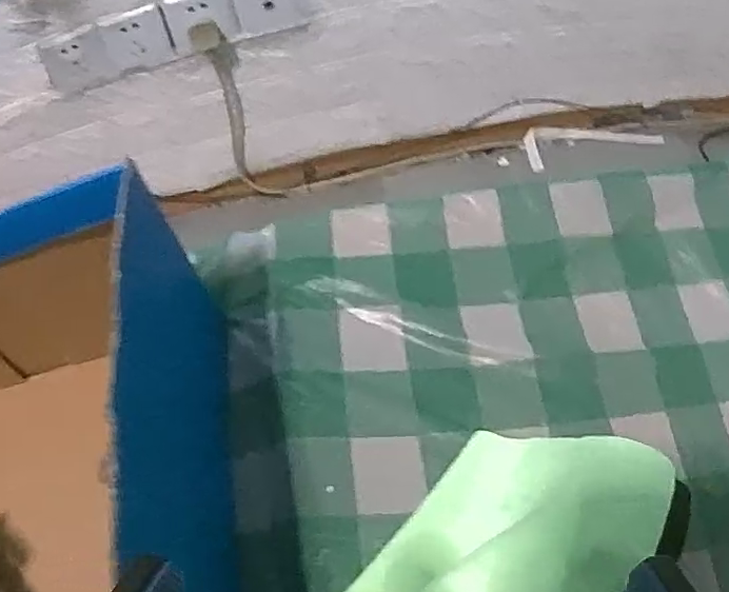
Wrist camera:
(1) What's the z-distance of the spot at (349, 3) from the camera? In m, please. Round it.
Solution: 0.76
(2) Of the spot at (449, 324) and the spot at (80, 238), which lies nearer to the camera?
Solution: spot at (80, 238)
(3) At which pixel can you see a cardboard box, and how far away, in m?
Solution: (164, 435), 0.20 m
